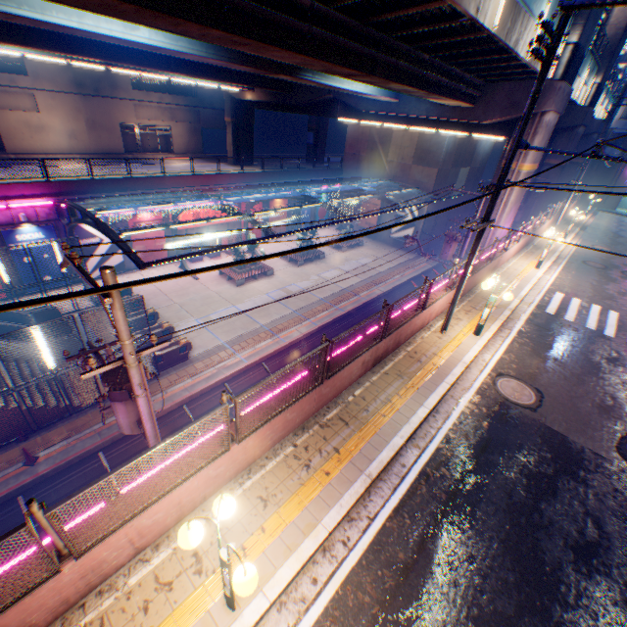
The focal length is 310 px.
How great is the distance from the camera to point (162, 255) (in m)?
26.9

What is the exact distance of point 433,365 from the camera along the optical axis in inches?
390

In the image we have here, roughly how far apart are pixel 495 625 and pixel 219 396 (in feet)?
47.4

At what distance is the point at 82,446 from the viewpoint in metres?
12.9

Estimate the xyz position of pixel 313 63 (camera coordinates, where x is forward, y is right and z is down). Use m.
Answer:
(10.81, -0.02, -8.63)

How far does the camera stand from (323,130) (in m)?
46.2

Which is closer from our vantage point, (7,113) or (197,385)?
(197,385)

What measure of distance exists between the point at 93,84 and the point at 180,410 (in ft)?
130

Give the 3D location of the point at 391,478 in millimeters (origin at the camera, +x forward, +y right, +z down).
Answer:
(6824, 1695, 3593)

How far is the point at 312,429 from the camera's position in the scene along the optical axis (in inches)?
293

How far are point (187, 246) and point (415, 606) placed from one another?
2842 cm

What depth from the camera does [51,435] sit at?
43.0 feet

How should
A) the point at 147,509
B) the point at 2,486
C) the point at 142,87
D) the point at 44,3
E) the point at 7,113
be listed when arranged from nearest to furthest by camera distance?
the point at 147,509, the point at 44,3, the point at 2,486, the point at 7,113, the point at 142,87

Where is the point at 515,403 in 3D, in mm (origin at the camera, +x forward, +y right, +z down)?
(9195, 5934, 2629)

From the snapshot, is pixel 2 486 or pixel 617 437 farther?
pixel 2 486

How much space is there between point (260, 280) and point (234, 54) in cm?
1588

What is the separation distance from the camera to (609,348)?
12297 mm

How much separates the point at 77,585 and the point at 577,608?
7.82 m

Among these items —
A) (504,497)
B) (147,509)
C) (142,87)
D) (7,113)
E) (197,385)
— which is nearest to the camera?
(147,509)

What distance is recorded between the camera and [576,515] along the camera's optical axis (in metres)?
6.55

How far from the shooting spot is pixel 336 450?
705 centimetres

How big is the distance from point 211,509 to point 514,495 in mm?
6341

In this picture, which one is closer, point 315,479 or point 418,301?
point 315,479
